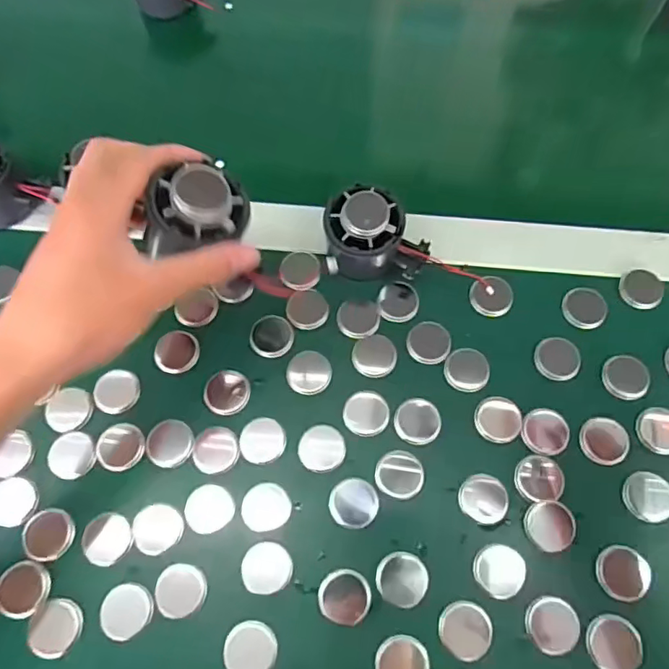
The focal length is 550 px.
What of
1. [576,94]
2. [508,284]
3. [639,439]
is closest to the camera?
[639,439]

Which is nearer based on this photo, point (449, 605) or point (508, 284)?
point (449, 605)

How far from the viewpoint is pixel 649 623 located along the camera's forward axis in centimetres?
32.5

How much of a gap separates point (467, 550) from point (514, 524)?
34mm

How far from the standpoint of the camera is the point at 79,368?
26.1cm

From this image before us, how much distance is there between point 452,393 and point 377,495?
3.42 inches

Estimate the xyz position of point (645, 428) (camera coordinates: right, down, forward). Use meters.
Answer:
(0.209, 0.063, 0.369)

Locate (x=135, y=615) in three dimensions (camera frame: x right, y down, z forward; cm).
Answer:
(-12.0, 16.9, 33.1)

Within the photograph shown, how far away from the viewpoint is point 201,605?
332 mm

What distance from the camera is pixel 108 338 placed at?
0.263 meters

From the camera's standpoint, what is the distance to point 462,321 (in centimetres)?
39.8

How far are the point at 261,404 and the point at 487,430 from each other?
0.154m

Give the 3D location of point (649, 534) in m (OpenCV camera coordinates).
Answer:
(0.198, 0.126, 0.344)

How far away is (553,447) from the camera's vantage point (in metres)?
0.363

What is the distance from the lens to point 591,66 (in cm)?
86.6

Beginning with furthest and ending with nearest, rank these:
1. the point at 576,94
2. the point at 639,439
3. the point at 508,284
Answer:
the point at 576,94
the point at 508,284
the point at 639,439

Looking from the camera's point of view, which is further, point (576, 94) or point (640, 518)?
point (576, 94)

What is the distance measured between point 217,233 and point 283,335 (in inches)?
4.75

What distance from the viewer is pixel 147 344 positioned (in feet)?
1.280

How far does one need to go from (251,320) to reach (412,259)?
12.5 centimetres

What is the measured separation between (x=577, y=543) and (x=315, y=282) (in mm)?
247

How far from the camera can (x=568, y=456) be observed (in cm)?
36.4

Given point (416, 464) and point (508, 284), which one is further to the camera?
point (508, 284)
